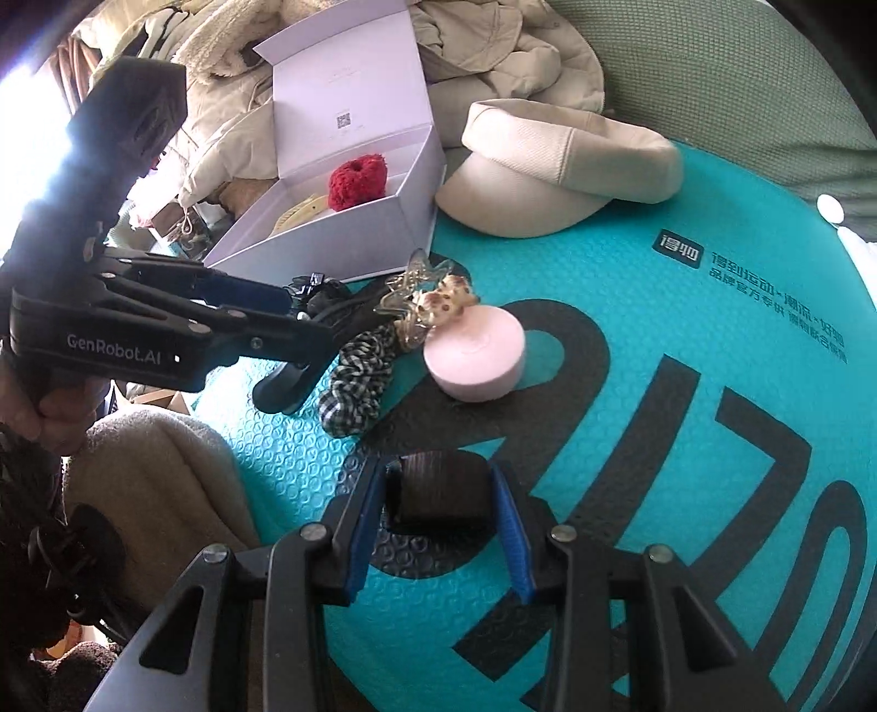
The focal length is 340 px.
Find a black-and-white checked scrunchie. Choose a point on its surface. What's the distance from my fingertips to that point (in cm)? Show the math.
Where the fingertips would meet: pixel (439, 470), depth: about 12.9 cm
Black-and-white checked scrunchie: pixel (348, 409), depth: about 15.2 cm
Forward = object depth - fingertip depth = 15.2 - 12.9 = 2.3 cm
Right of the fingertips: about -4.2 cm
Down from the fingertips: about -2.2 cm
Distance = sqrt(forward^2 + right^2 + down^2) = sqrt(2.3^2 + (-4.2)^2 + (-2.2)^2) = 5.3 cm
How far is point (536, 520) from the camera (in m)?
0.08
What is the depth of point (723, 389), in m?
0.13
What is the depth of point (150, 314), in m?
0.07
